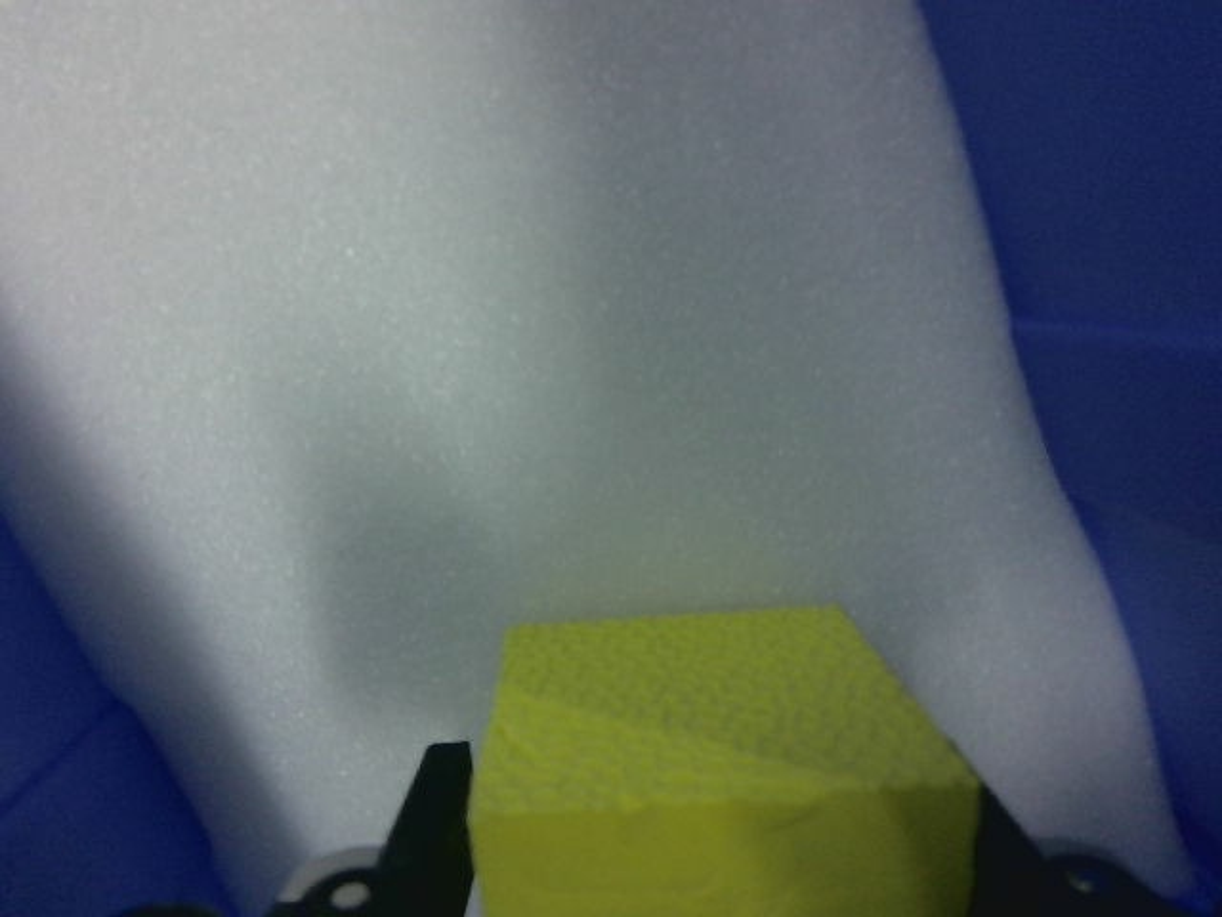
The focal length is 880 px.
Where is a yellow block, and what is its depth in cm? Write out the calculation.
Pixel: (701, 765)
Endpoints: (480, 762), (963, 762)
Apparent size = 963 - 480 = 483 px
Actual size ≈ 6.0 cm
Depth = focal length · actual size / apparent size = 880 · 6.0 / 483 = 10.9 cm
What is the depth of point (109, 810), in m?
0.14
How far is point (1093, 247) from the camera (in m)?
0.12
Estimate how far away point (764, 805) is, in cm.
10.3
